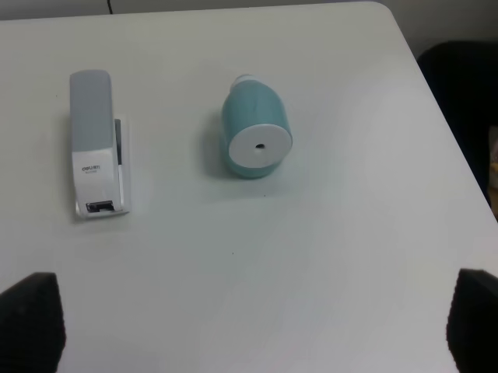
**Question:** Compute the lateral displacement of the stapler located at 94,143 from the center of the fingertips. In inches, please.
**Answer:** Left by 5.4 in

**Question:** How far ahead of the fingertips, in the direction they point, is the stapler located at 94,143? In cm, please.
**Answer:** 29.9 cm

